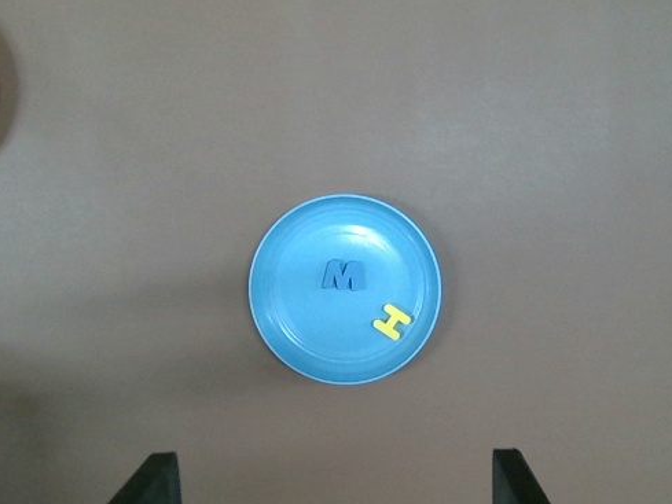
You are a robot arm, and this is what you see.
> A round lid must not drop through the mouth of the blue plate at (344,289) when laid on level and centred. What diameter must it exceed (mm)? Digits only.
186
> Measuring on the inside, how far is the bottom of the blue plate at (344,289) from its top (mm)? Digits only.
15
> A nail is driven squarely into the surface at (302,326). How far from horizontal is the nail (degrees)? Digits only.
86
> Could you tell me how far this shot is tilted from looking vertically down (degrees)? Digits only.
7
